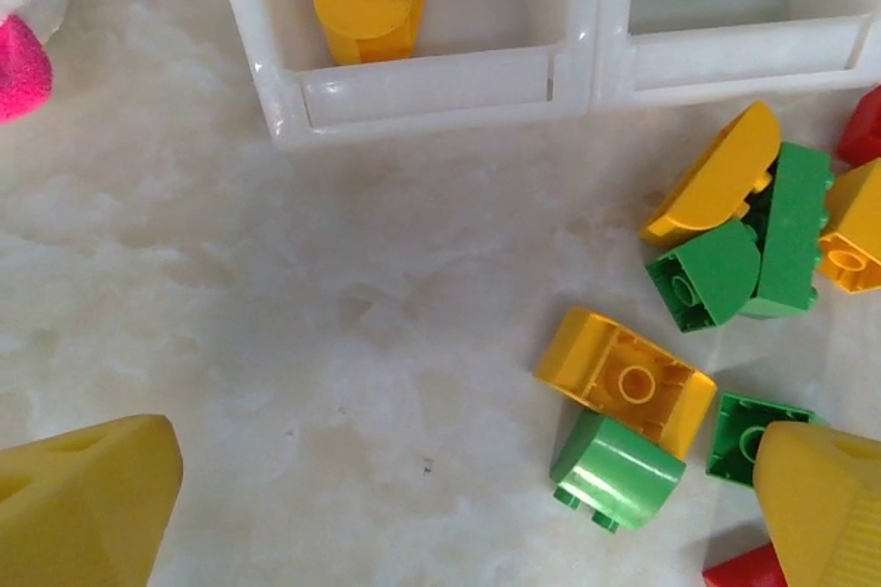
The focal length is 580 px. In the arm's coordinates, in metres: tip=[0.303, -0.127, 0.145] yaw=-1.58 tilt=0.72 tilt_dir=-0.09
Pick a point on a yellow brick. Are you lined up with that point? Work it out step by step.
Yellow brick: at (623, 382)
Where the gripper would land if it went straight down: (441, 418)
Offset right in the image ≈ 0.065 m
Offset up in the image ≈ 0.014 m
Image right, in the arm's axes = (cos(yaw), sin(yaw)) = (cos(-1.58), sin(-1.58)) = (-0.009, -1.000)
Image up, in the arm's axes = (-sin(yaw), cos(yaw)) = (1.000, -0.009)
Move = offset right × image right + offset up × image up = 0.065 × (-0.009, -1.000) + 0.014 × (1.000, -0.009) = (0.013, -0.065) m
New position = tip + move = (0.303, -0.127) + (0.013, -0.065) = (0.316, -0.192) m
Distance to move = √(0.013² + (-0.065)²) = 0.066 m
Lined up (within 0.02 m)? 0.066 ≥ 0.02, so no
